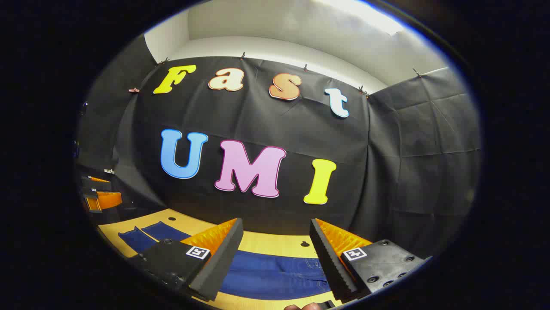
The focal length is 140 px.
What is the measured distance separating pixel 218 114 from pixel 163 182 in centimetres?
57.3

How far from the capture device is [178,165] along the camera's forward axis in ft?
2.108

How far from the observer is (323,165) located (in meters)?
0.719

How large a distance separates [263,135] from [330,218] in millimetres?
694

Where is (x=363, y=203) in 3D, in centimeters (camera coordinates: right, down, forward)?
(58.0, 34.1, 73.2)

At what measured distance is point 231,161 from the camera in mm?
659

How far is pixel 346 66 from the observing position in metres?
0.886

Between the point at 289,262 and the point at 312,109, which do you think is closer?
the point at 289,262

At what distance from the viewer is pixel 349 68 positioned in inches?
35.06

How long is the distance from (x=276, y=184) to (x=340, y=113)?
62.0 cm

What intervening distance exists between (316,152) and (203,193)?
683 mm

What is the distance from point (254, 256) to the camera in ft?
1.565

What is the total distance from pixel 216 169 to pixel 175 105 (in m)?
0.533

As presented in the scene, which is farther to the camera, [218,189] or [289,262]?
[218,189]

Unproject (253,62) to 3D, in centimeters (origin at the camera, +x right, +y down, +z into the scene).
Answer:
(-14.8, -73.1, 70.1)

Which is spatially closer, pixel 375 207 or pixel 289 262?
pixel 289 262

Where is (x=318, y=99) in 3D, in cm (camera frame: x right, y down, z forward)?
(25.6, -40.6, 73.5)

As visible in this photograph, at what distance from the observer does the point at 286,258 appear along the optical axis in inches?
19.51

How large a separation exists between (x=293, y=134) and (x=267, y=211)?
19.31 inches

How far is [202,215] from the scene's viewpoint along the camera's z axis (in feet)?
2.253

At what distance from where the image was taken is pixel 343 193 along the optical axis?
75.2cm
